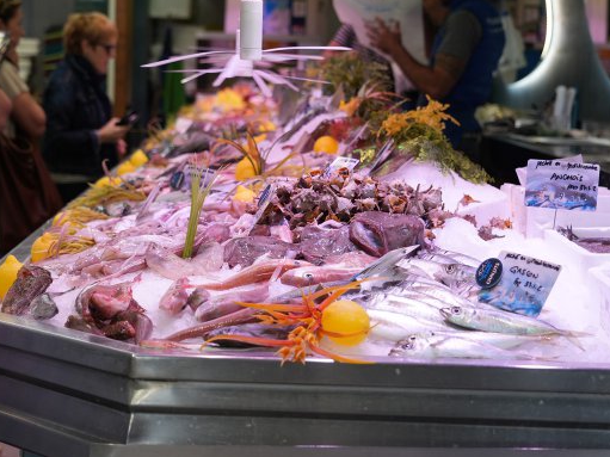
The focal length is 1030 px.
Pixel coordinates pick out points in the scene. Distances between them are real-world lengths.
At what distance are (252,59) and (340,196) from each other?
0.45 m

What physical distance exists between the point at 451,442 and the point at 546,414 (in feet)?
0.51

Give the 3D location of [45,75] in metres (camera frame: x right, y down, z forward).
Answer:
(-2.48, -1.46, 9.76)

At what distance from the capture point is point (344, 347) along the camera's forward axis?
1.73m

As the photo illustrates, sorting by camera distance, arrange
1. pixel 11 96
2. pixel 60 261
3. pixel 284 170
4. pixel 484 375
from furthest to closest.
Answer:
pixel 11 96 → pixel 284 170 → pixel 60 261 → pixel 484 375

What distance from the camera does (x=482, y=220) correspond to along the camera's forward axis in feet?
8.23

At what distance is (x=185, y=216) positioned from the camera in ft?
8.41

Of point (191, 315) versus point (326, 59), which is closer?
point (191, 315)

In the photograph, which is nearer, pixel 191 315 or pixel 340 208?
pixel 191 315

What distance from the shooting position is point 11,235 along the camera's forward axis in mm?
4597

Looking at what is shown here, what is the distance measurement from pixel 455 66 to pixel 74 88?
2150mm

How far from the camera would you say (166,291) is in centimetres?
196

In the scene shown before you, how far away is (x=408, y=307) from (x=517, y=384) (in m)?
0.27

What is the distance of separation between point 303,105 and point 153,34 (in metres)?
7.27

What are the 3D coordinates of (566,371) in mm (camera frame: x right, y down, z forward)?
(413, 226, 1652)

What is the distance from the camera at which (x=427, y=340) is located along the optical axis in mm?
1741

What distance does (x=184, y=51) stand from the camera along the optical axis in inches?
415

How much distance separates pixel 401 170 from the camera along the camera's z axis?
9.00ft

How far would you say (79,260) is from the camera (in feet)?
7.35

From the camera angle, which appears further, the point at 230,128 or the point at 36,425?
the point at 230,128

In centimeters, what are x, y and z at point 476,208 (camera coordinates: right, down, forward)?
(42, -5, 252)

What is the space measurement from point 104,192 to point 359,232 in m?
1.19

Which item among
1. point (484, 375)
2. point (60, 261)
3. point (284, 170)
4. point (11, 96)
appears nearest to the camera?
point (484, 375)
